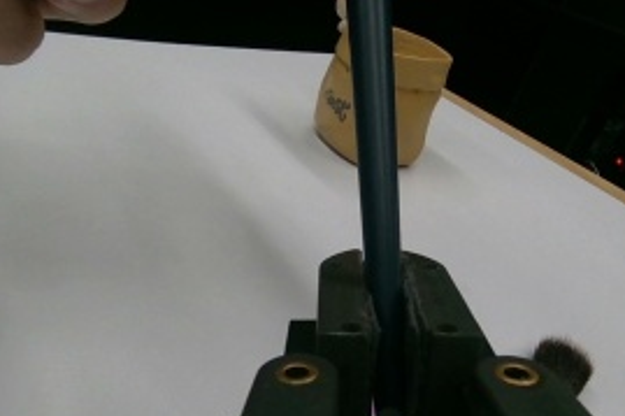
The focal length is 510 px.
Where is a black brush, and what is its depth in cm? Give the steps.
Pixel: (558, 354)
Opposite edges: (542, 342), (587, 379)
Size in the image = √((587 - 542)² + (379 - 342)²) = 58 px
Physical size ≈ 2.2 cm
Distance = focal length · physical size / size in the image = 510 · 2.2 / 58 = 19.3 cm
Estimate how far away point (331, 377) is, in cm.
6.9
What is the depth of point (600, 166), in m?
1.844
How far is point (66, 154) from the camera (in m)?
0.267
